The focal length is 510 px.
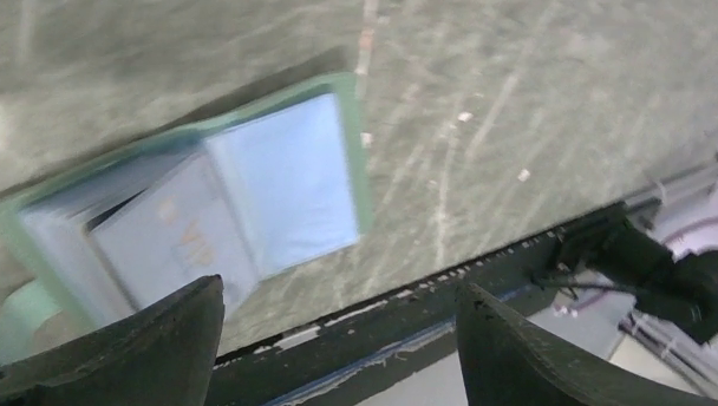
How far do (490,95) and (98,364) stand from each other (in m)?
0.289

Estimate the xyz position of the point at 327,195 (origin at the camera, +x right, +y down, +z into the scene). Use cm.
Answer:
(-1.6, -0.4, 26.1)

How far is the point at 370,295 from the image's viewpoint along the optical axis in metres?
0.366

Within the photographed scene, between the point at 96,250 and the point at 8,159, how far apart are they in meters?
0.045

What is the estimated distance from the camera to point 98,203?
0.190 m

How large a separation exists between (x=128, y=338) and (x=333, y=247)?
0.628 feet

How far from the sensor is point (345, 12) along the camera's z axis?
0.233 metres

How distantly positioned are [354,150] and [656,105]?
345 millimetres

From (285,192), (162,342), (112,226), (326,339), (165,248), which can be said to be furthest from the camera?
(326,339)

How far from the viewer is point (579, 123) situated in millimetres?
408

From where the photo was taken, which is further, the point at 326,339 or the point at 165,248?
the point at 326,339

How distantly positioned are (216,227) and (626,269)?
45.7 centimetres

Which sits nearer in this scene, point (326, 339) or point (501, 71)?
point (501, 71)

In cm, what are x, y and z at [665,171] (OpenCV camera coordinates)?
(35.1, -3.6, 58.2)

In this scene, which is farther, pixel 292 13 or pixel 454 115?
pixel 454 115

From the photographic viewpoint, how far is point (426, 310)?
1.392 feet

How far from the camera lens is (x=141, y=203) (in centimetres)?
19.3

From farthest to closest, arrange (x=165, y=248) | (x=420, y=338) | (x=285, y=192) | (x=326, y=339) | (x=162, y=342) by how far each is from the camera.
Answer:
1. (x=420, y=338)
2. (x=326, y=339)
3. (x=285, y=192)
4. (x=165, y=248)
5. (x=162, y=342)

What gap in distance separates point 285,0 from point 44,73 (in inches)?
3.73

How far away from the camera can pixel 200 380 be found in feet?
0.416

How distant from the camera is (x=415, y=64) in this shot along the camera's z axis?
27.4 cm

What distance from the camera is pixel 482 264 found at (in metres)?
0.439

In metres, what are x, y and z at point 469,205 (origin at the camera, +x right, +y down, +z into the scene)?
(0.081, 0.002, 0.377)
